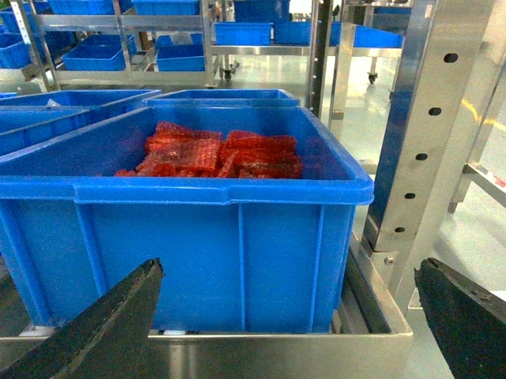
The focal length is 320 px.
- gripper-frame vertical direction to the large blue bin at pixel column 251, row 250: Down.
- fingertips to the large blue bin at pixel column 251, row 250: 174 mm.
